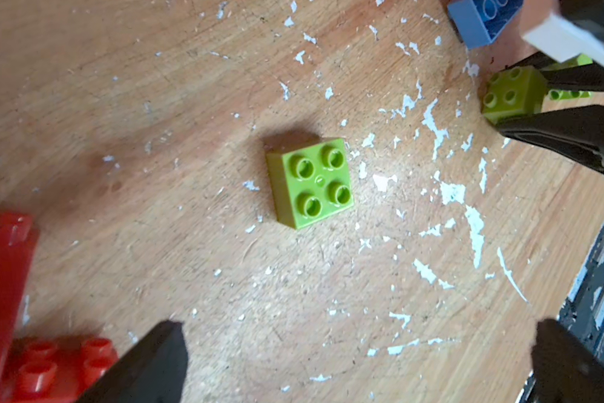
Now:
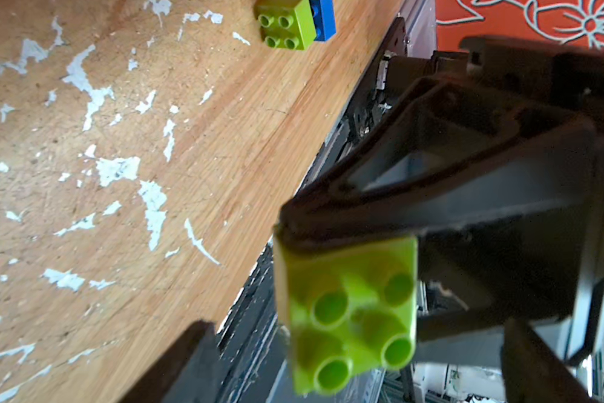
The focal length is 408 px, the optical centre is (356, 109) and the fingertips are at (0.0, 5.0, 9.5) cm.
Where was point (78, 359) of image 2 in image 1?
[433, 343]
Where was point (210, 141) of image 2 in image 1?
[511, 181]
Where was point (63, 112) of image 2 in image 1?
[422, 144]
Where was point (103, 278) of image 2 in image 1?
[446, 280]
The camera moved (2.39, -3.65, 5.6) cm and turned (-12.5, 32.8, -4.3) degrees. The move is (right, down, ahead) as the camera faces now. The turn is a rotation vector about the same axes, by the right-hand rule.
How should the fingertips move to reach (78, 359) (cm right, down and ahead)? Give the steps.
Same point in image 1: (433, 343)
Lens distortion: small
Corrected for the turn = (433, 343) rotated by (12.5, -32.8, 4.3) degrees = (179, 242)
Parallax in y = 242 - 359 = -117 px
Pixels from centre = 242 - 109 = 133 px
Depth = (focal length * move down - pixels from centre * move ahead) / parallax = (408 * (-3.65) - 133 * 5.6) / (-117) = (-1489.2 - 744.8) / (-117) = -2234 / (-117) = 19.1 cm
Right of the camera ~ -13.1 cm
Down from the camera ~ 11.0 cm
Offset = (right, down, depth) - fingertips = (-13.1, 11.0, 19.1) - (0.0, 5.0, 9.5) = (-13.1, 6.0, 9.6) cm
Between the fingers? no
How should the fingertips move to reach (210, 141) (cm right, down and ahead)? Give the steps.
Same point in image 1: (511, 181)
Lens distortion: small
Corrected for the turn = (511, 181) rotated by (12.5, -32.8, 4.3) degrees = (266, 90)
Parallax in x = 266 - 210 = 56 px
Pixels from centre = 266 - 356 = -90 px
Depth = (focal length * move right - pixels from centre * move ahead) / parallax = (408 * 2.39 - (-90) * 5.6) / 56 = (975.12 - (-504)) / 56 = 1479.12 / 56 = 26.4 cm
Right of the camera ~ -9.5 cm
Down from the camera ~ 1.9 cm
Offset = (right, down, depth) - fingertips = (-9.5, 1.9, 26.4) - (0.0, 5.0, 9.5) = (-9.5, -3.1, 16.9) cm
Between the fingers? no
